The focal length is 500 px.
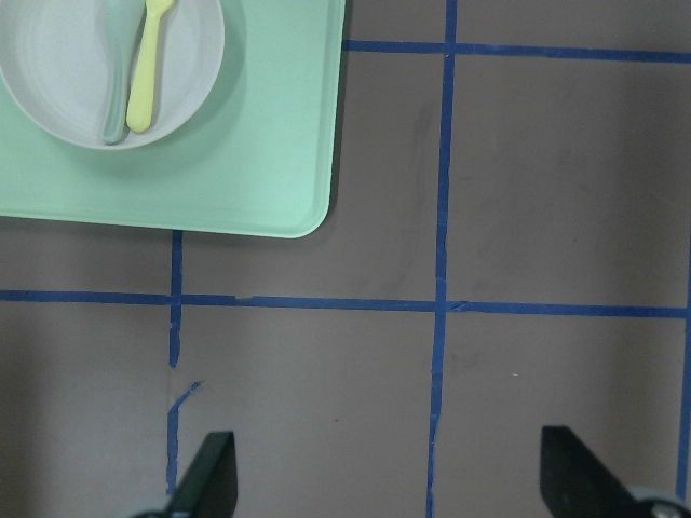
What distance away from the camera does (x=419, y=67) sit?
0.458 m

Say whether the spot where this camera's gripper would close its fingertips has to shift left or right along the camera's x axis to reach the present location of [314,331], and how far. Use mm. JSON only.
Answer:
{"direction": "left", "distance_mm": 42}

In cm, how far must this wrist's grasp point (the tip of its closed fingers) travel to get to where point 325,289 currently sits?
30.5

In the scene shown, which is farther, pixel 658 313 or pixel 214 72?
pixel 658 313

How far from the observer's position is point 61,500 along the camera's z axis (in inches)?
18.30

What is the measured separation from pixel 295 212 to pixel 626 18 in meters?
0.353

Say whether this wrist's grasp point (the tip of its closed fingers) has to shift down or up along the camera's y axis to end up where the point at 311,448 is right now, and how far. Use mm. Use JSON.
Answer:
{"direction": "down", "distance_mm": 117}

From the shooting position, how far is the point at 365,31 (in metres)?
0.457

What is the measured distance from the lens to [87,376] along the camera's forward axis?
46.2 cm

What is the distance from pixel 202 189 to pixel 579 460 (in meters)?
0.399

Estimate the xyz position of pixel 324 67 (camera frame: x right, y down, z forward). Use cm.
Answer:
(-2.0, -17.6, 45.4)

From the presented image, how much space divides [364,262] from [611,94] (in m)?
0.276

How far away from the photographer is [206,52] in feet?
1.464

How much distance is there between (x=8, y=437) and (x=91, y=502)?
9.8 cm

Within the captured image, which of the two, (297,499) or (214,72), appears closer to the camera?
(214,72)

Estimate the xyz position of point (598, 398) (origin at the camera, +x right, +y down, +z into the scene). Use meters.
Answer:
(0.236, 0.129, 0.469)

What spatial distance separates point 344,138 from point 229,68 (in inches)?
4.81

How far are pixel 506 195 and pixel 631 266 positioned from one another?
134mm

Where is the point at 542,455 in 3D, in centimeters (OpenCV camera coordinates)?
(5.7, 5.7, 14.5)

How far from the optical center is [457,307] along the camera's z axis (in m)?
0.465

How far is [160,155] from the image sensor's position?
455 mm

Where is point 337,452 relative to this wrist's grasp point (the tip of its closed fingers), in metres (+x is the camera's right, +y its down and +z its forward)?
(-0.021, 0.121, 0.306)

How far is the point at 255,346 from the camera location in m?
0.463

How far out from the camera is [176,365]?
0.463 m
